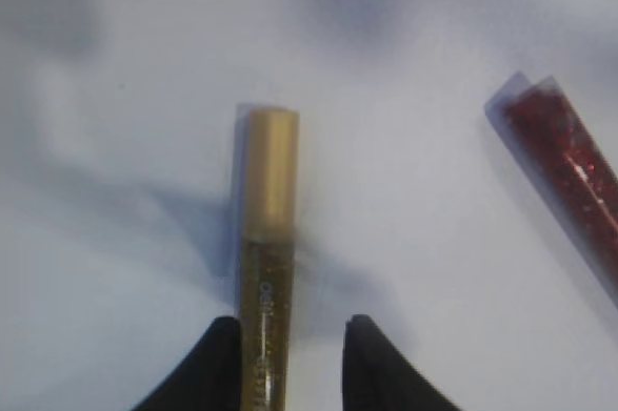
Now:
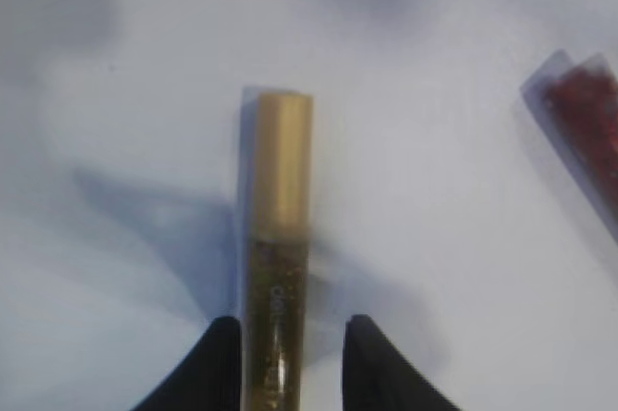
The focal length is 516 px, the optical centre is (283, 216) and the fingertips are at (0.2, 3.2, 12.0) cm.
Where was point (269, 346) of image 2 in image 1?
[258, 337]
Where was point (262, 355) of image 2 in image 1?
[252, 346]
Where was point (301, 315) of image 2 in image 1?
[288, 310]
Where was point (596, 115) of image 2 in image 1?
[549, 129]
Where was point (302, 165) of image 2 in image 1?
[289, 174]
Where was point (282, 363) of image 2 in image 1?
[270, 353]
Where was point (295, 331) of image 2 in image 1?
[282, 325]
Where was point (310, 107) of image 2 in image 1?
[296, 123]
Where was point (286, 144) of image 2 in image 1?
[275, 154]
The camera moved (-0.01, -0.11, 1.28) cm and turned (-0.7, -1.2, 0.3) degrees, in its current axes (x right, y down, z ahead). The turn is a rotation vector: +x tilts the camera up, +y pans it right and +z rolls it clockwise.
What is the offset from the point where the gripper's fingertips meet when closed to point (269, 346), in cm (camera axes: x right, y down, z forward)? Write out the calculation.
Match in image 1: (258, 337)
Lens distortion: small
Corrected for the turn = (258, 337) rotated by (0.7, 1.2, -0.3) degrees = (269, 330)
Disparity in y = 330 - 346 = -16 px
Pixels from centre = 330 - 216 = 114 px
Depth = (focal length × move down - pixels from centre × move ahead) / disparity = (516 × (-0.11) - 114 × 1.28) / (-16) = (-56.76 - 145.92) / (-16) = -202.68 / (-16) = 12.7 cm
Right of the camera = (x - centre x) × depth / focal length = (269 - 283) × 12.7 / 516 = -0.3 cm
Down from the camera = (y - centre y) × depth / focal length = (346 - 216) × 12.7 / 516 = 3.2 cm
From the fingertips = (right, down, depth) - fingertips = (-0.3, 3.2, 12.7) - (0.2, 3.2, 12.0) = (-0.5, 0.0, 0.7) cm
Would the fingertips close on that exact spot? maybe
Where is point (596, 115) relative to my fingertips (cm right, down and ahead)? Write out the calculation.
Match in image 1: (549, 129)
Lens distortion: small
Corrected for the turn = (549, 129) rotated by (0.7, 1.2, -0.3) degrees = (563, 120)
Disparity in x = 563 - 596 = -33 px
Pixels from centre = 563 - 283 = 280 px
Depth = (focal length × move right - pixels from centre × move ahead) / disparity = (516 × (-0.01) - 280 × 1.28) / (-33) = (-5.16 - 358.4) / (-33) = -363.56 / (-33) = 11.0 cm
Right of the camera = (x - centre x) × depth / focal length = (596 - 283) × 11.0 / 516 = 6.7 cm
Down from the camera = (y - centre y) × depth / focal length = (115 - 216) × 11.0 / 516 = -2.2 cm
From the fingertips = (right, down, depth) - fingertips = (6.7, -2.2, 11.0) - (0.2, 3.2, 12.0) = (6.5, -5.4, -1.0) cm
Would the fingertips close on that exact spot? no
